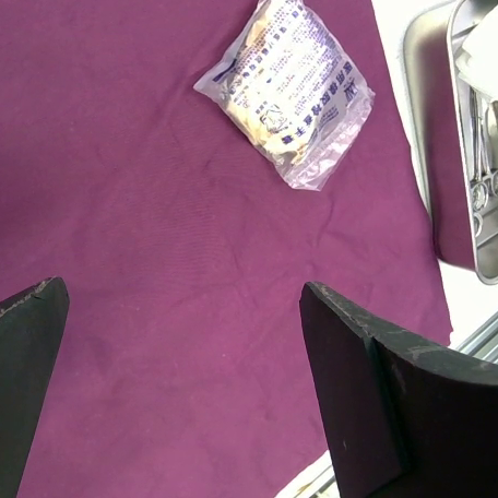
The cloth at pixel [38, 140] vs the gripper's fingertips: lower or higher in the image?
higher
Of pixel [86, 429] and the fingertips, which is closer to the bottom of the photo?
pixel [86, 429]
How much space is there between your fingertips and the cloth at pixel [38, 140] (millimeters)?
about 140 millimeters
